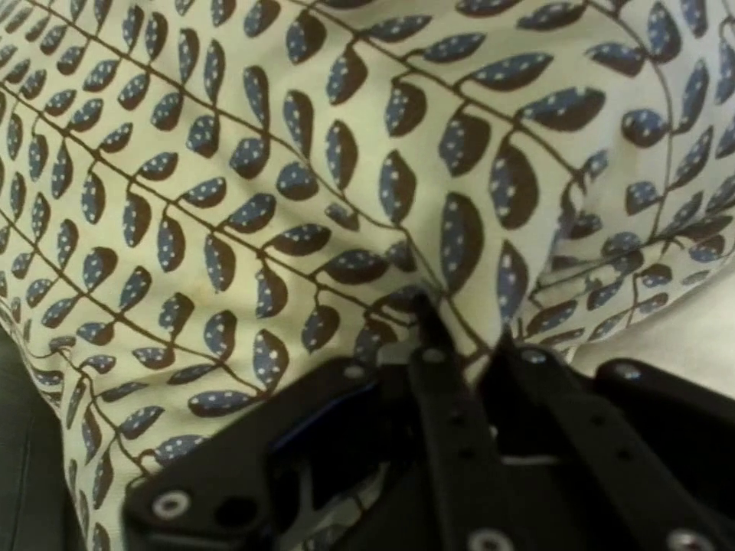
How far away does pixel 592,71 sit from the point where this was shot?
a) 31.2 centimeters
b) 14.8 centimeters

b

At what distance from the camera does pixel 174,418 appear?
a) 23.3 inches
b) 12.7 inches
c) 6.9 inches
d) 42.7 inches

c

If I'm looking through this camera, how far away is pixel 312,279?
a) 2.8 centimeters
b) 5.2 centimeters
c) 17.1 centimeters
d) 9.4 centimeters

c

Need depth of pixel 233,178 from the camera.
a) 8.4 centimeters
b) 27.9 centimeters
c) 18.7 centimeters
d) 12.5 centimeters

c

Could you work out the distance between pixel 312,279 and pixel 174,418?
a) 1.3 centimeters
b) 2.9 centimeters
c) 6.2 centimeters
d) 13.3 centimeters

c

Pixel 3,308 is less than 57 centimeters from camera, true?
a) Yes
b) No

a

